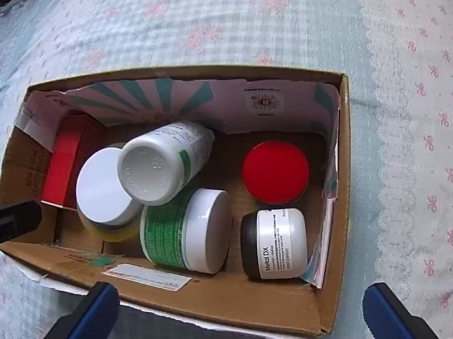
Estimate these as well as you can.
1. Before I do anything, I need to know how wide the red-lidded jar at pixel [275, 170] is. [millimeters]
About 53 millimeters, judging by the image.
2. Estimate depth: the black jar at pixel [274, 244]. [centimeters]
Roughly 20.0 centimeters.
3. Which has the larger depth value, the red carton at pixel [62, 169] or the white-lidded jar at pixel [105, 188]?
That would be the red carton.
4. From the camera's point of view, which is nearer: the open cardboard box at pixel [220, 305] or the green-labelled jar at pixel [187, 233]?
It looks like the open cardboard box is nearer.
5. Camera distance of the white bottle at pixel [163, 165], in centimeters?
The camera is 17.7 centimeters from the white bottle at pixel [163, 165].
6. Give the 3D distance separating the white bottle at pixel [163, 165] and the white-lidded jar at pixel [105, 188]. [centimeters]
I get 8.3 centimeters.
